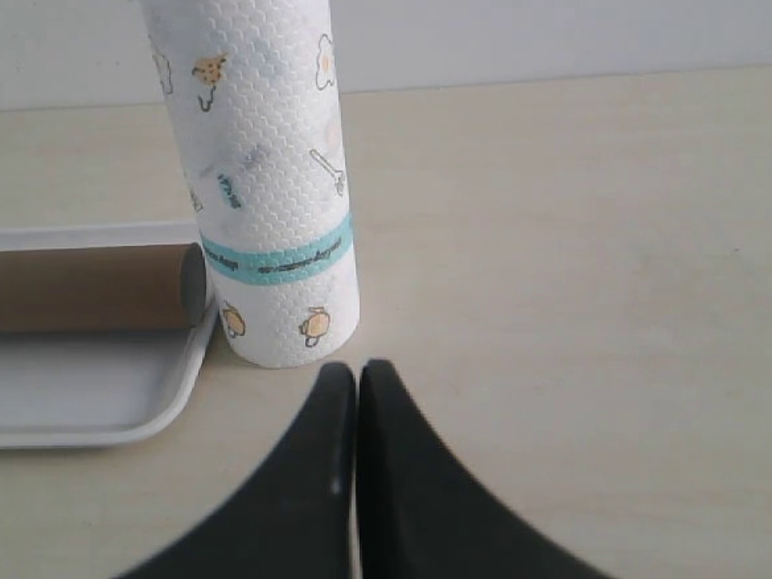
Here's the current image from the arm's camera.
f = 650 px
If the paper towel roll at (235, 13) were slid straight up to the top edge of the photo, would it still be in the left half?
yes
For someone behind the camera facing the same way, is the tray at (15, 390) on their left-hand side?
yes
